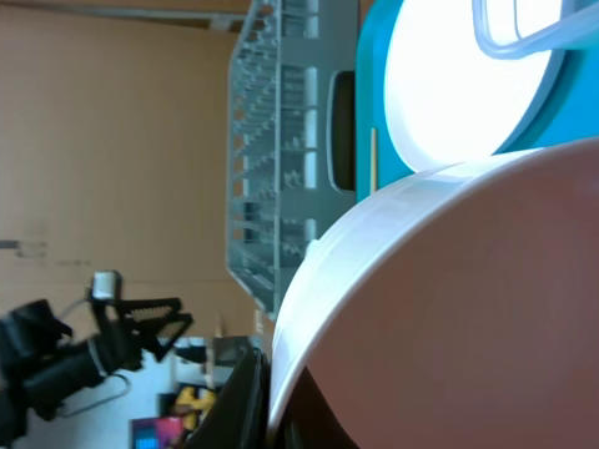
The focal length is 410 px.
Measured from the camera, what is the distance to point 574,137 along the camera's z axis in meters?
0.241

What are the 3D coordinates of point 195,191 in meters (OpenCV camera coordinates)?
(-0.279, -0.088, 1.065)

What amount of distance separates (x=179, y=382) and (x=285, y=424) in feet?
9.749

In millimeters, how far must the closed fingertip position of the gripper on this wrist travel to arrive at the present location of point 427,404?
73

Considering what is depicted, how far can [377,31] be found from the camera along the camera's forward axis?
0.454m

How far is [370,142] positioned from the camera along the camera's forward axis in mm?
469

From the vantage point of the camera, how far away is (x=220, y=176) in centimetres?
108.1

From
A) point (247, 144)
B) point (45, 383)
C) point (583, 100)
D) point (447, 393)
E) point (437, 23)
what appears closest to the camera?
point (447, 393)

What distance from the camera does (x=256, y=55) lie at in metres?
0.766

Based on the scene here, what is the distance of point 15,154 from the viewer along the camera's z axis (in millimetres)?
934

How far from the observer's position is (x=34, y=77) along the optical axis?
0.940 m

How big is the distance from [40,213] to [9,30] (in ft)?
1.478

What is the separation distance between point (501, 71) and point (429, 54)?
0.087m

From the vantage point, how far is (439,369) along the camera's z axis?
0.141 meters

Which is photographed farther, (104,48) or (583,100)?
(104,48)

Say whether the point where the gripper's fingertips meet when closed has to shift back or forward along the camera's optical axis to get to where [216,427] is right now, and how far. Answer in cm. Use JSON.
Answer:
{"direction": "back", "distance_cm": 3.5}

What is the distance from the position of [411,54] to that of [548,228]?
11.52 inches

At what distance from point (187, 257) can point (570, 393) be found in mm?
1004

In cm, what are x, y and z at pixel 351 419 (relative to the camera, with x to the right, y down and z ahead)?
(1.6, 6.3, 13.2)

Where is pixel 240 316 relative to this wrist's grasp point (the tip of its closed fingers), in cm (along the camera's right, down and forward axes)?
(-15.7, 21.8, 101.1)

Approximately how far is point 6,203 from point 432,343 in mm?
1099

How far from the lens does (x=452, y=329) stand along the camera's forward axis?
140 mm

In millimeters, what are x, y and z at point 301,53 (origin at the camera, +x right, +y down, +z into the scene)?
(2, -211, 497)

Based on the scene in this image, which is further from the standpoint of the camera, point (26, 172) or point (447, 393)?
point (26, 172)

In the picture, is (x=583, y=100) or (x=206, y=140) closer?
(x=583, y=100)

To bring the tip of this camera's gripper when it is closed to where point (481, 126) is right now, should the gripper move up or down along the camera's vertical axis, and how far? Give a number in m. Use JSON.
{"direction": "up", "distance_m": 0.105}

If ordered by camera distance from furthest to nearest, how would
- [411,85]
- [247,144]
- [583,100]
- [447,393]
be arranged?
[247,144] → [411,85] → [583,100] → [447,393]
